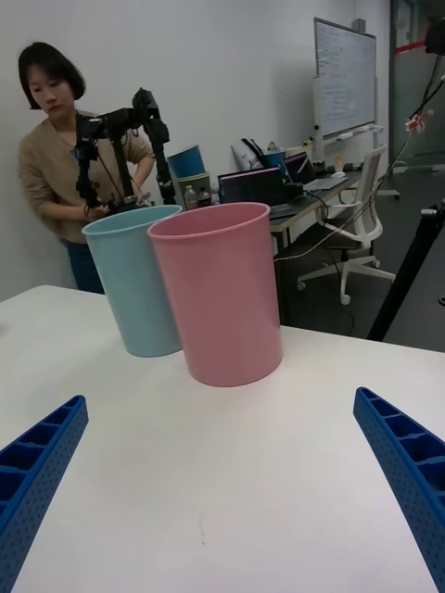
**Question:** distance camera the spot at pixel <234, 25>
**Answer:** 246 centimetres

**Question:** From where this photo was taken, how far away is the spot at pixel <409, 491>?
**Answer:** 10 centimetres

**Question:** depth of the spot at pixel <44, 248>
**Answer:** 166 centimetres

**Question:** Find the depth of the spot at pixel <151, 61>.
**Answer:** 198 centimetres

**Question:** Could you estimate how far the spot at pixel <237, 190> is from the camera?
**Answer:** 163 centimetres

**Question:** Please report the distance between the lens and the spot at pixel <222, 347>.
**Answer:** 48 centimetres

